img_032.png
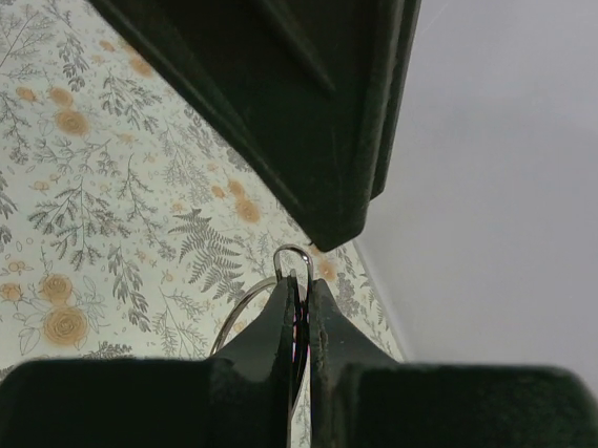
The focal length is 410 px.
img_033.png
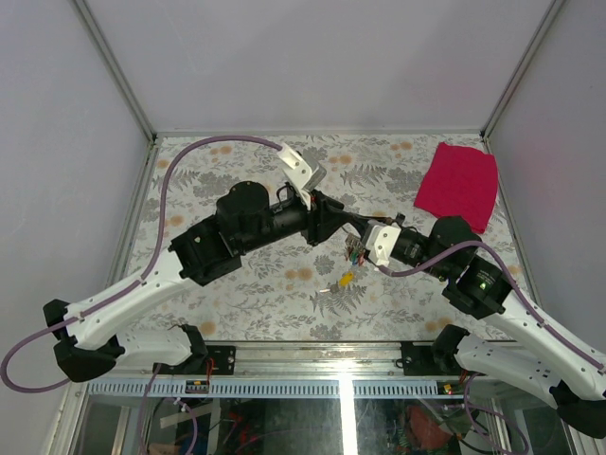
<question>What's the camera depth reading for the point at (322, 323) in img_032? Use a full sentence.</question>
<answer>The camera is separated from the point at (322, 323) in img_032 by 9.9cm.</answer>
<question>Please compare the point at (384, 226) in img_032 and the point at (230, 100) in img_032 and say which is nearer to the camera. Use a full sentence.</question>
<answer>Of the point at (230, 100) in img_032 and the point at (384, 226) in img_032, the one nearer the lens is the point at (230, 100) in img_032.</answer>
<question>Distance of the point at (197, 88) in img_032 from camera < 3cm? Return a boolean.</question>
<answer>false</answer>
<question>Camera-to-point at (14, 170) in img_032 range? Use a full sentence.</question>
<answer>The z-distance from the camera to the point at (14, 170) in img_032 is 44.3cm.</answer>
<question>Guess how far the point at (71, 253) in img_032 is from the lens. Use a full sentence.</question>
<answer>Along the camera's viewing axis, the point at (71, 253) in img_032 is 43.9cm out.</answer>
